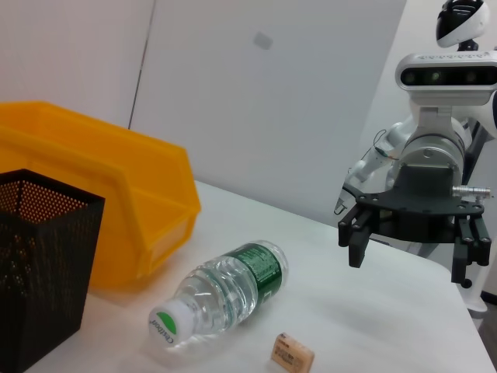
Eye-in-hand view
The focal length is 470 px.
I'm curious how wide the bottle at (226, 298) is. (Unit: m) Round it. Approximately 0.06 meters.
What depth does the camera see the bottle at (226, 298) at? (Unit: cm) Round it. It's about 40 centimeters away.
